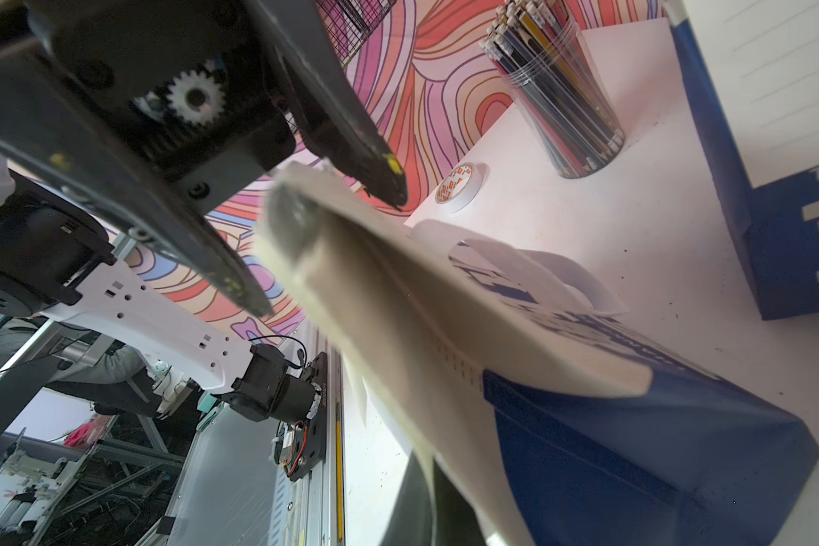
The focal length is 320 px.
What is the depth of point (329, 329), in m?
0.07
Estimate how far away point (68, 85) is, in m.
0.09
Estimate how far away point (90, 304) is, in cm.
32.3
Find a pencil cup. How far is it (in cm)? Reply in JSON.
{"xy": [563, 104], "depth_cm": 33.8}
